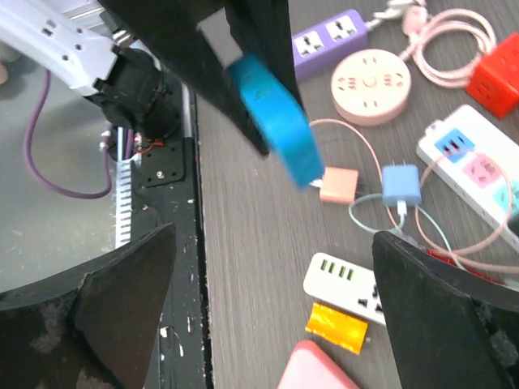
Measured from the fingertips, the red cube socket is 38.5 cm away.
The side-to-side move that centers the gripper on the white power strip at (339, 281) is 6.9 cm to the right.
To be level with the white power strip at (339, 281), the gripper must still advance 9.4 cm.
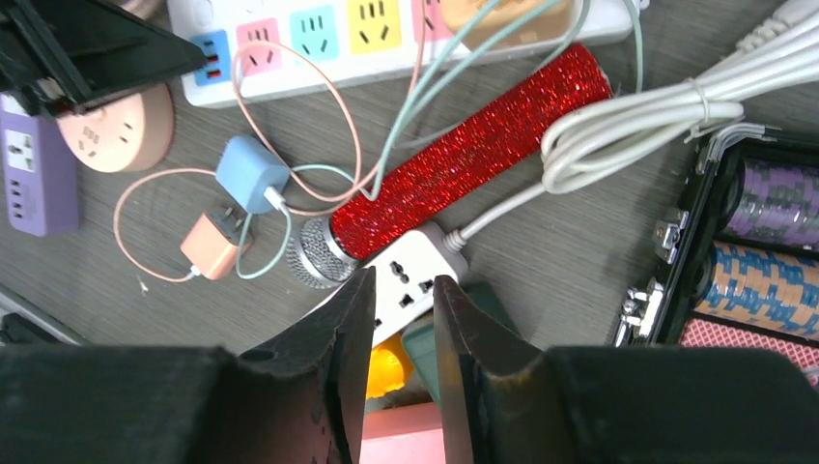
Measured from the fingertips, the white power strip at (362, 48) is 17.1 cm away.
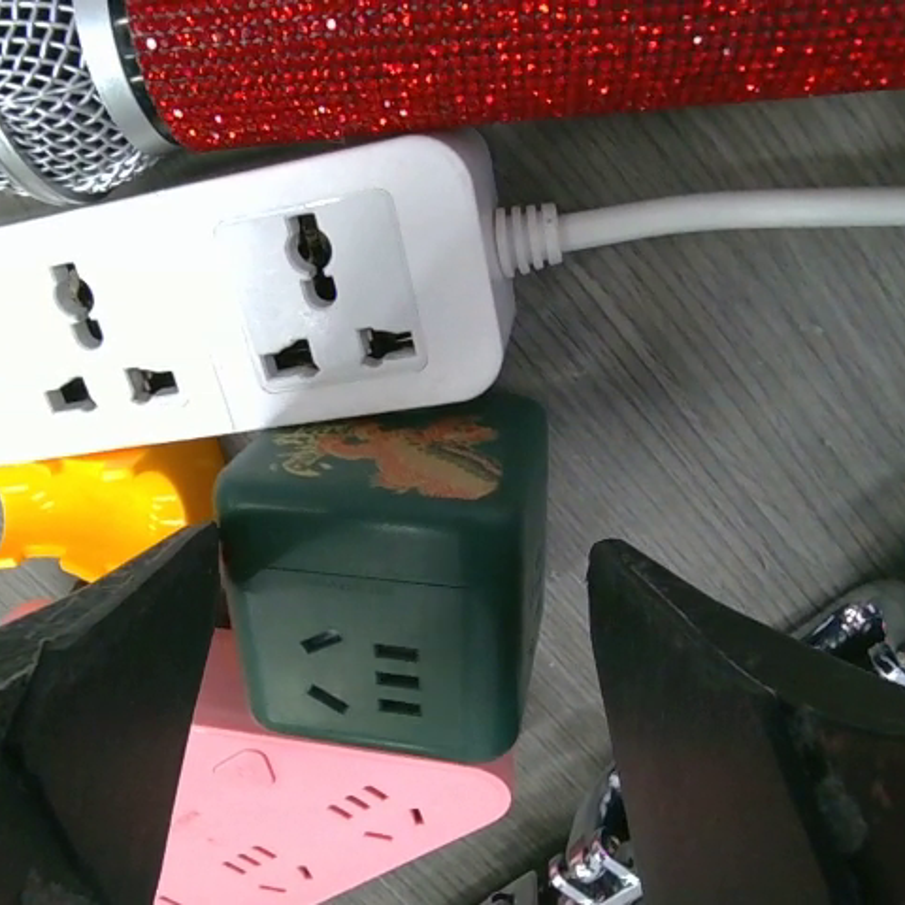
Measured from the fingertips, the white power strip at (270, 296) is 5.2 cm away.
